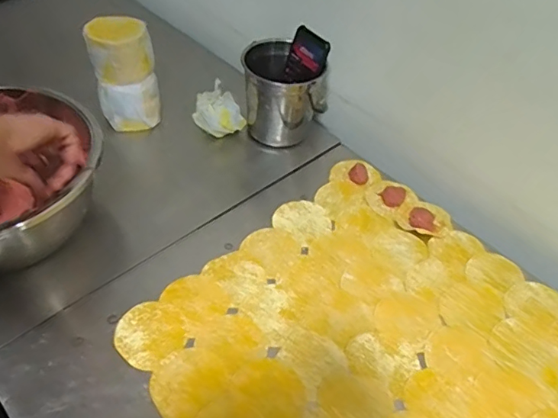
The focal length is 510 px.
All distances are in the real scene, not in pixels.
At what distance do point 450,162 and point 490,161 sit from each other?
0.216ft

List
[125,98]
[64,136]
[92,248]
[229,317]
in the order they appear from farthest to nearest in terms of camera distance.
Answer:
1. [125,98]
2. [92,248]
3. [229,317]
4. [64,136]

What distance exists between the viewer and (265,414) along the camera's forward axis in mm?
552

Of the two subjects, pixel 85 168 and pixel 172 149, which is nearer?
pixel 85 168

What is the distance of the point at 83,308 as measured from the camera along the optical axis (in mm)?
616

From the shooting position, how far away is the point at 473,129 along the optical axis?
0.896m

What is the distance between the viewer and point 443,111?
0.905m

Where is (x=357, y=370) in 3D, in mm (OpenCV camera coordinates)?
(92, 189, 597)

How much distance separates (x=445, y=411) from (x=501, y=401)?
6.9cm

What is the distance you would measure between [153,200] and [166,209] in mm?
26

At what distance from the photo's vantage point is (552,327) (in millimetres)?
649

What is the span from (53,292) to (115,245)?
101mm

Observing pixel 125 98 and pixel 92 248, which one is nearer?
pixel 92 248

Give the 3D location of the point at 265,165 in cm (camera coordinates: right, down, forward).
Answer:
(-2.3, -7.3, 84.7)

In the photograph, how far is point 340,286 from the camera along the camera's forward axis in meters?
0.671

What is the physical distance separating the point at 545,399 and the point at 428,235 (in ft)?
0.822

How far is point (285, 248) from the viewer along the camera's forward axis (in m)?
0.706

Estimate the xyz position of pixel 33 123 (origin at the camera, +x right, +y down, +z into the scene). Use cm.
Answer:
(-24.2, -8.5, 50.3)

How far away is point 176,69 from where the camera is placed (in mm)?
1297

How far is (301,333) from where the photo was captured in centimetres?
62.3

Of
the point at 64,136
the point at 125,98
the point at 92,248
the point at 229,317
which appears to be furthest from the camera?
the point at 125,98

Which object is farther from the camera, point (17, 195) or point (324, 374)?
point (17, 195)

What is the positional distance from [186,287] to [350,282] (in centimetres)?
21.4
